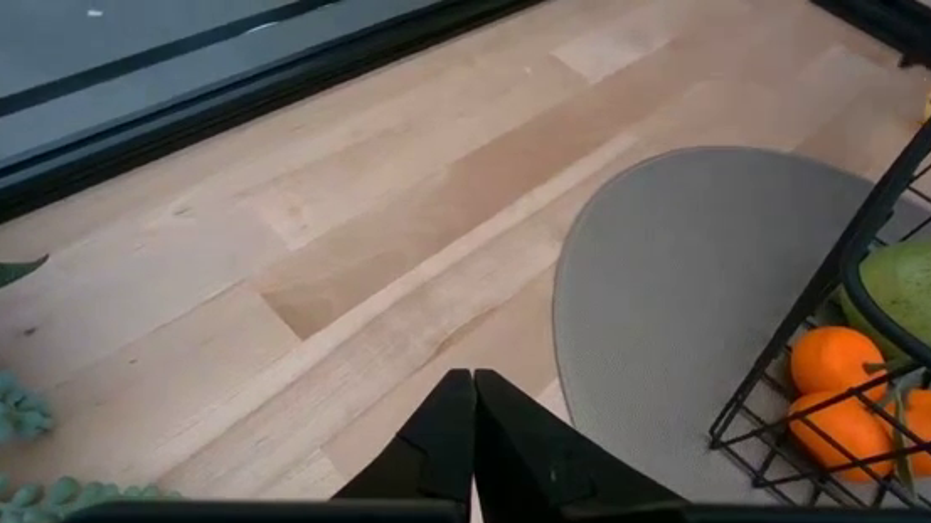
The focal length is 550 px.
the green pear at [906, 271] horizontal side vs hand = right
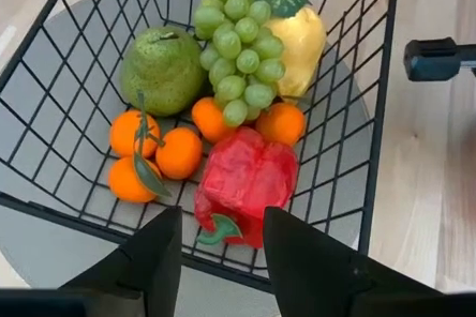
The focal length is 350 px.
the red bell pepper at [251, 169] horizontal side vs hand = right
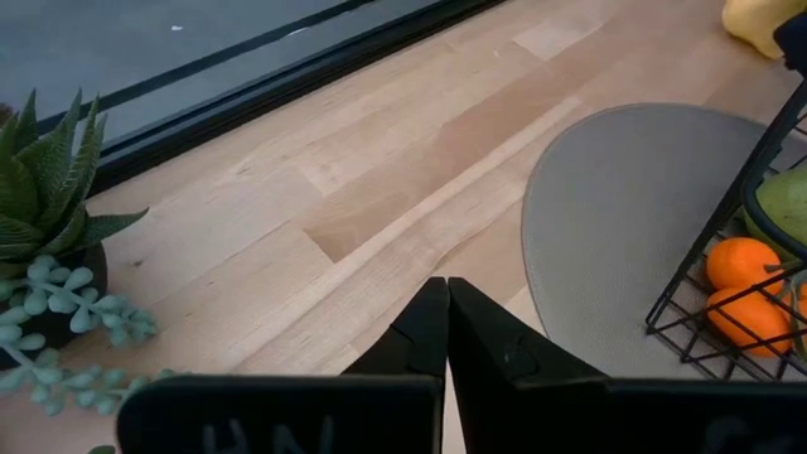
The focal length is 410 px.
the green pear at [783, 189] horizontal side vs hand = right
